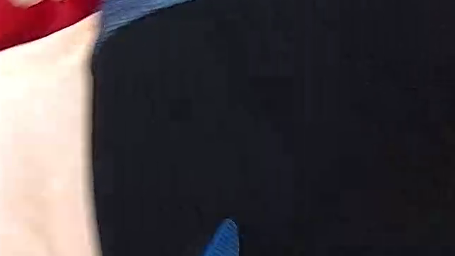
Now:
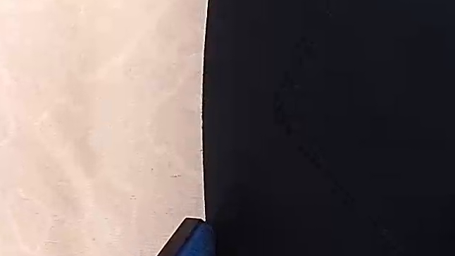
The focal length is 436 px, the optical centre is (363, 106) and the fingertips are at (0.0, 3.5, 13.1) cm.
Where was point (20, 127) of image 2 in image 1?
out of view
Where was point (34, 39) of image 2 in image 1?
[1, 166]
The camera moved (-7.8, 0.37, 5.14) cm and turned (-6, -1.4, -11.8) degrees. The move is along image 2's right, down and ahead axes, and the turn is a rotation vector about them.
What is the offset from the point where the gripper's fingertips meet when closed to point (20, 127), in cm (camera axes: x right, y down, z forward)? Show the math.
In image 1: out of view, so can't triangulate
Depth by eye ≈ 19.4 cm
Right of the camera ≈ -19.8 cm
Down from the camera ≈ 1.2 cm
Offset = (right, down, depth) - fingertips = (-19.8, 1.2, 19.4) - (0.0, 3.5, 13.1) = (-19.8, -2.3, 6.3) cm
Would closing now pinch that exact spot? no
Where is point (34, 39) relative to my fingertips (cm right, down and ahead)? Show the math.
In image 1: (1, 166)
Lens distortion: too large to triangulate
Depth by eye ≈ 20.9 cm
Right of the camera ≈ -20.1 cm
Down from the camera ≈ -4.1 cm
Offset = (right, down, depth) - fingertips = (-20.1, -4.1, 20.9) - (0.0, 3.5, 13.1) = (-20.1, -7.6, 7.8) cm
Would closing now pinch that exact spot? no
